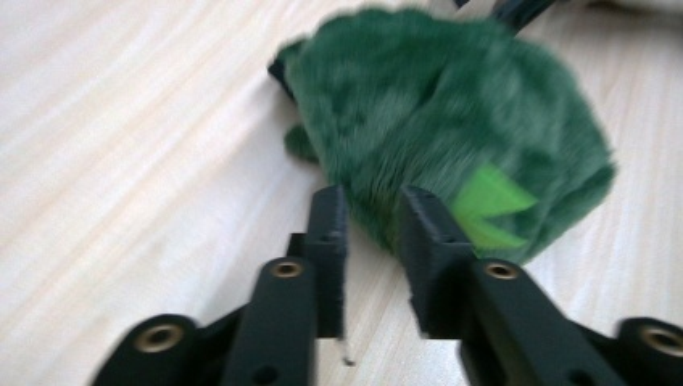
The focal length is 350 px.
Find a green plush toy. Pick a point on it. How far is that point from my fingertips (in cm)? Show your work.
Where the fingertips would meet: pixel (371, 216), depth ≈ 11.4 cm
Green plush toy: pixel (445, 110), depth ≈ 14.2 cm
Forward = object depth − fingertip depth = 14.2 − 11.4 = 2.8 cm
Right of the fingertips ≈ 3.3 cm
Down from the fingertips ≈ -4.1 cm
Total distance = √(forward² + right² + down²) = √(2.8² + 3.3² + (-4.1)²) = 6.0 cm
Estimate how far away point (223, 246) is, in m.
0.173
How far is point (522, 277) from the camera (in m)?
0.068
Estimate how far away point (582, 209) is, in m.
0.150
